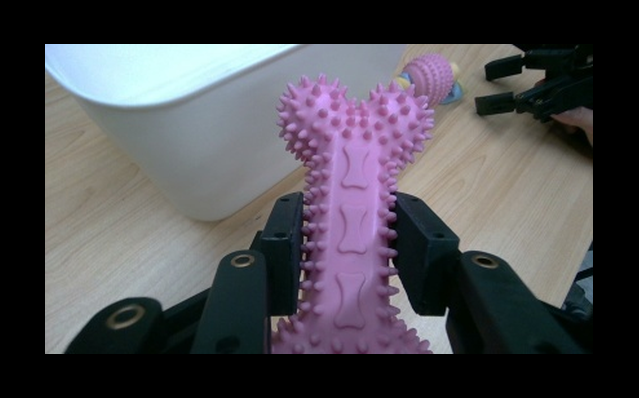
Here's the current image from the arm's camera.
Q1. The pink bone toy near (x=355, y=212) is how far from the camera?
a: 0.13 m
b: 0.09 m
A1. b

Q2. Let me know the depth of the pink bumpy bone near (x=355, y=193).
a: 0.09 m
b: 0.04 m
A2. a

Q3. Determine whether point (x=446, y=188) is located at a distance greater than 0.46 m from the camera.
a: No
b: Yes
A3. a

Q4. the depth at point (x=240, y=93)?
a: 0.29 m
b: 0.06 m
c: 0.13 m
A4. c

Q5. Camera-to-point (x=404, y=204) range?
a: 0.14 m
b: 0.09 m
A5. b

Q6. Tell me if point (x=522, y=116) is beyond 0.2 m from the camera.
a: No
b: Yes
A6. b

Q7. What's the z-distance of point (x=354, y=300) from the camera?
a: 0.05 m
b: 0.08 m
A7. b

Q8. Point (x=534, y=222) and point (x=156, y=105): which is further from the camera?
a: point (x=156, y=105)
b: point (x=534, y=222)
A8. b

